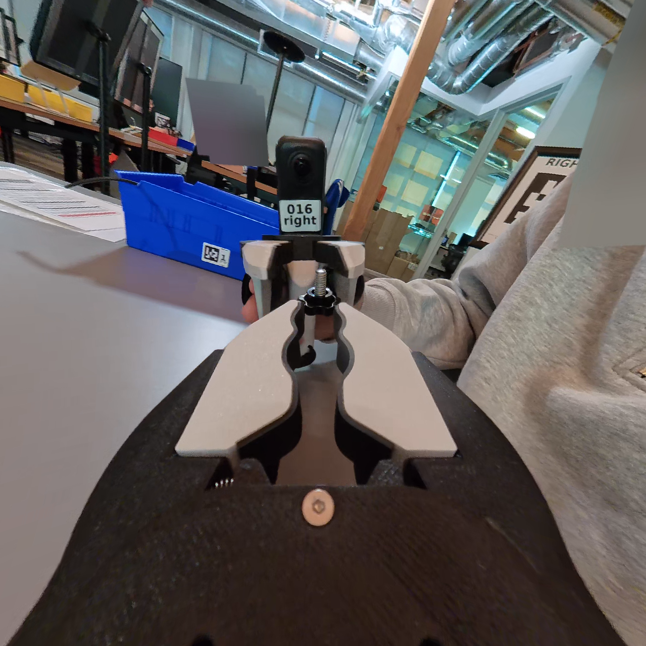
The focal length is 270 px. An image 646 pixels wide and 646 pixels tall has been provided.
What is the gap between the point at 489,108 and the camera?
3364mm

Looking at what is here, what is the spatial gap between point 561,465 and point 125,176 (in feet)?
1.864

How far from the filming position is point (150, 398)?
0.202 meters

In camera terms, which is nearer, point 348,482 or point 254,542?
point 254,542

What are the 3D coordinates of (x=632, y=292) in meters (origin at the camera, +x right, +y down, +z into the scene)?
(0.218, -0.021, 0.191)

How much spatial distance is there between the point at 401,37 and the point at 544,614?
4.437 metres

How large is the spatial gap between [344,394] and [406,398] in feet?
0.058

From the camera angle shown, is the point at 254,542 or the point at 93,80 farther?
the point at 93,80

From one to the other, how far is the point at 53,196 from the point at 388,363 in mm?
689

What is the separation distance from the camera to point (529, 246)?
29.6 cm

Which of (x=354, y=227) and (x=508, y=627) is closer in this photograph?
(x=508, y=627)

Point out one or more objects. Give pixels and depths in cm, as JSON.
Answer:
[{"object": "silver threaded stud", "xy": [321, 278], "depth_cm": 13.9}, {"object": "grey table", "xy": [87, 332], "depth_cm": 23.6}, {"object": "printed sheet", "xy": [52, 202], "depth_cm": 46.4}, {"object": "small black star knob", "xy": [317, 303], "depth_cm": 14.3}, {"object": "blue bin", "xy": [181, 219], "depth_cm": 39.5}]

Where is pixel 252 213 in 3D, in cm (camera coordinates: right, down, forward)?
(-15.1, -23.5, 58.2)

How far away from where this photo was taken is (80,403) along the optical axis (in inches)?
7.11

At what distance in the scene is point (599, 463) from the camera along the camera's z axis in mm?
163

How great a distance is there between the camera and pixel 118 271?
1.125ft

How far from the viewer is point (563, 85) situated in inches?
91.97

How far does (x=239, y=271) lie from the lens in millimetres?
440
